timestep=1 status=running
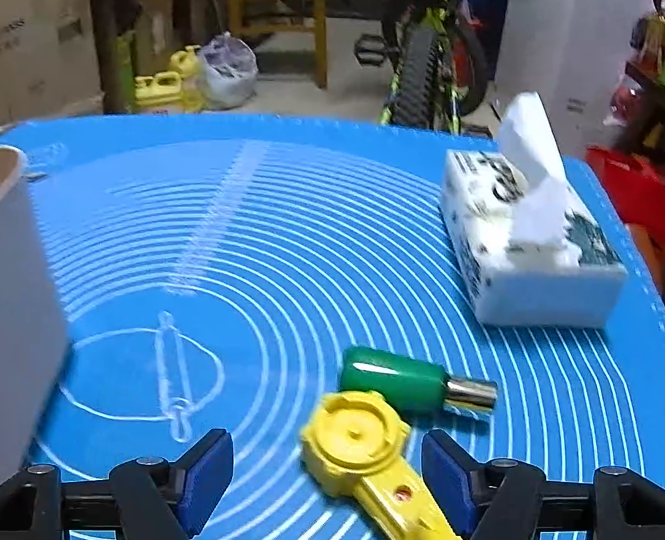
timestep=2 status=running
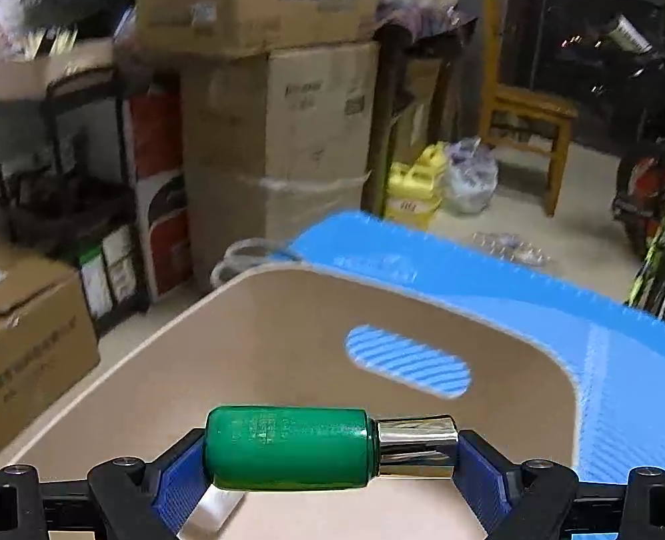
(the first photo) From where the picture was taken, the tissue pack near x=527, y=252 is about 264 mm away.
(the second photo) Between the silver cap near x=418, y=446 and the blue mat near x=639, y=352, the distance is 438 mm.
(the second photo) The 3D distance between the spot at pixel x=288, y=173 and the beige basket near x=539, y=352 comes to 830 mm.
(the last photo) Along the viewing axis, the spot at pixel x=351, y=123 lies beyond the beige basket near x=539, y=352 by 894 mm.
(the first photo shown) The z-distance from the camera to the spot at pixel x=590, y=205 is 416 mm.
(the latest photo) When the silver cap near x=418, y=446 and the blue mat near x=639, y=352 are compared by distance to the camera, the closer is the silver cap.
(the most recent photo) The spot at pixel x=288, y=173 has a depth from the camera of 1018 mm.
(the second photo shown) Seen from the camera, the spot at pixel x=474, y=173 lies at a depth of 1759 mm.
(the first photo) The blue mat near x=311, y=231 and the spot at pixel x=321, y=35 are 1681 mm apart.
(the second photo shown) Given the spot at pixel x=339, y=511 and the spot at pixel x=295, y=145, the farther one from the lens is the spot at pixel x=295, y=145.
